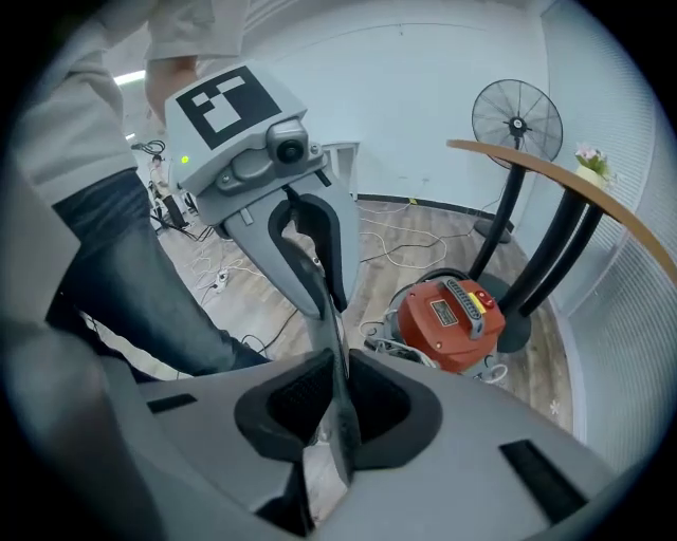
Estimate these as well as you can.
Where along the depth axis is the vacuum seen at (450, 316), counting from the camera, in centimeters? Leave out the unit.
28.6
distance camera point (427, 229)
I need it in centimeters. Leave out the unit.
137.7
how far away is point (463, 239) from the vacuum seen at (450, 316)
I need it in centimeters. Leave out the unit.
135.0
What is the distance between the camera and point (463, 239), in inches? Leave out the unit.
48.3
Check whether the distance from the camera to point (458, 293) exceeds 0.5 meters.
No.
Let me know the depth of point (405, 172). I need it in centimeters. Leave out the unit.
166.5
